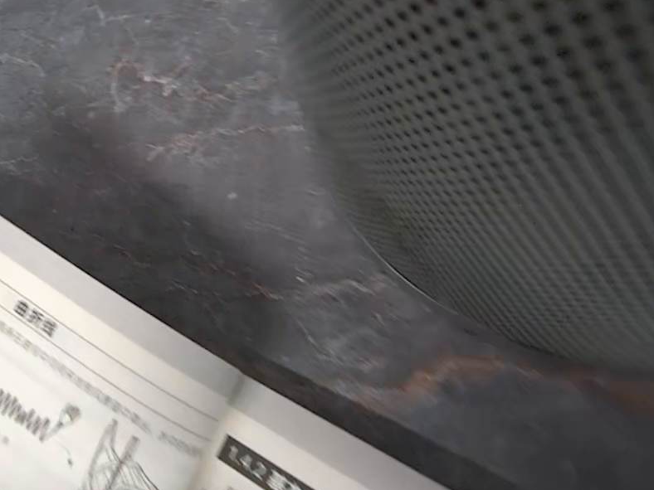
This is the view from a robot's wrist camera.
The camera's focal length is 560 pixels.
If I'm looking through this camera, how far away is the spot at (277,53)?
26.3 cm

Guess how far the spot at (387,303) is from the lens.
22.3 cm

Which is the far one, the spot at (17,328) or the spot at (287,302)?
the spot at (287,302)

